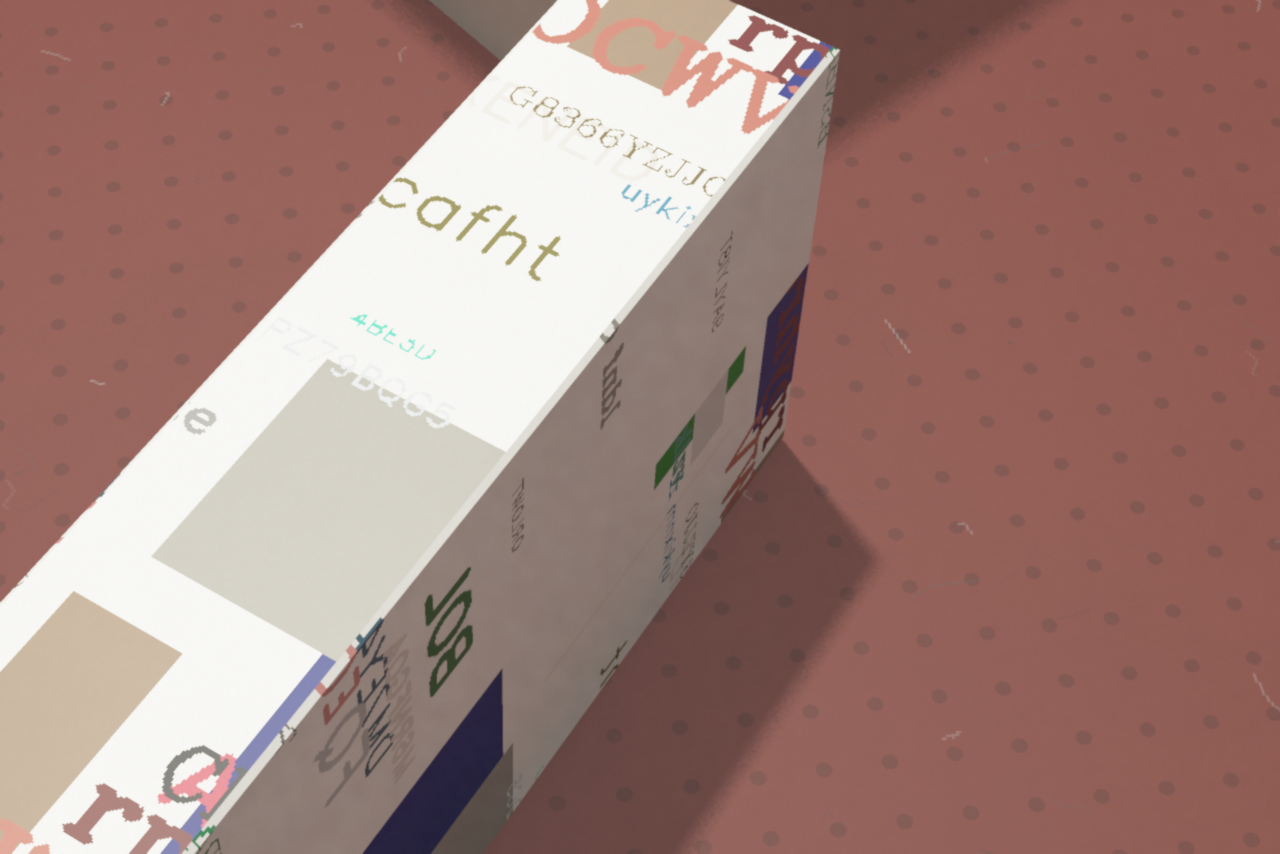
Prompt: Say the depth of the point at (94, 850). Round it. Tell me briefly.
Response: It's roughly 26cm from the lens.

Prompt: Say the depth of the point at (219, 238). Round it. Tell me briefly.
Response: It's roughly 43cm from the lens.

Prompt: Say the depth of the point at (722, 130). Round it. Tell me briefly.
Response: It's roughly 32cm from the lens.

